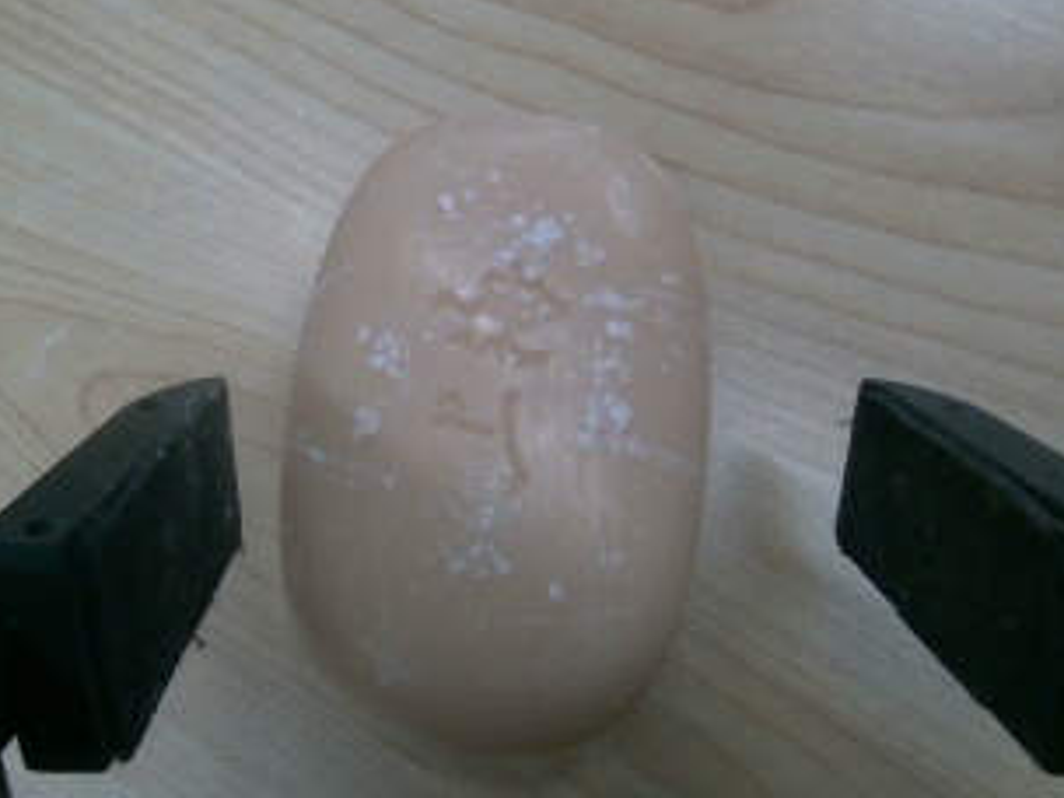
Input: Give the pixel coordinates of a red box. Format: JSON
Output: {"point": null}
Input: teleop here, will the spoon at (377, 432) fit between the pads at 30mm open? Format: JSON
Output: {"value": null}
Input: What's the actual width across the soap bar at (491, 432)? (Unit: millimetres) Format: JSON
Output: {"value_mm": 55}
